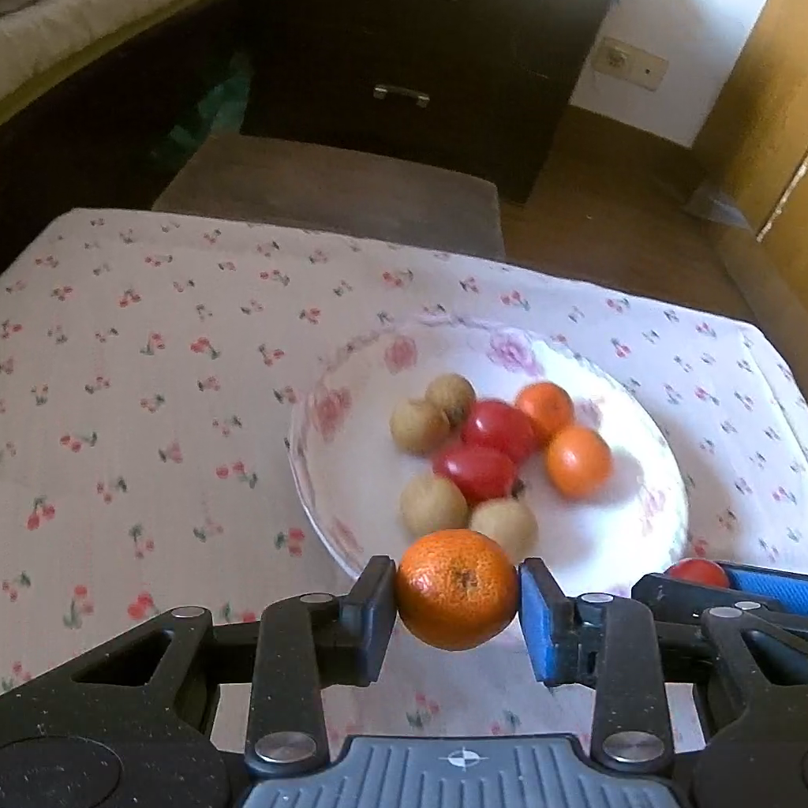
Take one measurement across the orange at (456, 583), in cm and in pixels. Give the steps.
Real span ≈ 3.1 cm
Endpoints: (456, 529), (456, 649)
Apparent span = 649 - 529 = 120 px
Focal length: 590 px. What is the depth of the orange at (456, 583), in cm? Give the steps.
Distance from the camera = focal length * real span / apparent span = 590 * 3.1 / 120 = 15.2 cm
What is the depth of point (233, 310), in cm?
32.2
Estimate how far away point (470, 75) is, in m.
0.84
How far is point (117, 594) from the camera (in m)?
0.20
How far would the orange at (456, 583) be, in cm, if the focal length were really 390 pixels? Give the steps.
Distance from the camera = focal length * real span / apparent span = 390 * 3.1 / 120 = 10.1 cm
